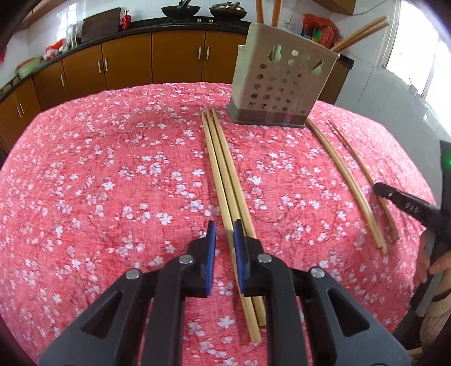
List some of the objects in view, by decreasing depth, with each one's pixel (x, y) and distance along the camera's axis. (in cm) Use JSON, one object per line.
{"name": "beige plastic utensil holder", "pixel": [280, 75], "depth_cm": 18.1}
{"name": "wooden chopstick", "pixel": [258, 302], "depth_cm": 10.0}
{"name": "wooden chopstick", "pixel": [250, 317], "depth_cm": 9.1}

